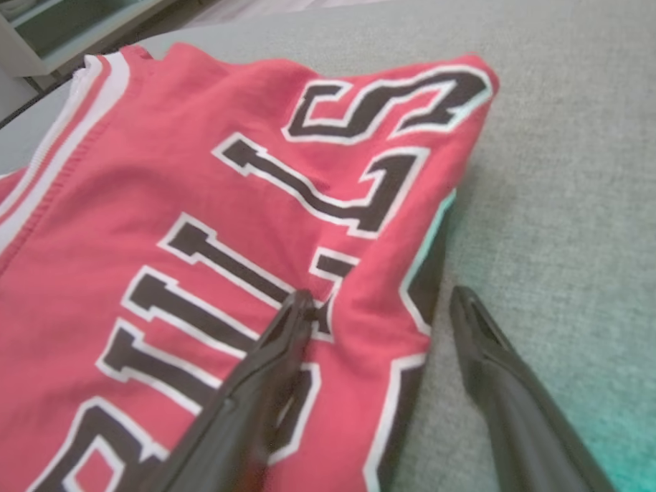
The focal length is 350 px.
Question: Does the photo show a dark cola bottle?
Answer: No.

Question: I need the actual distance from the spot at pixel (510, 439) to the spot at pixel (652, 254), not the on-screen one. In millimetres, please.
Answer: 62mm.

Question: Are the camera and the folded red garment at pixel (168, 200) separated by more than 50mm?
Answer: Yes.

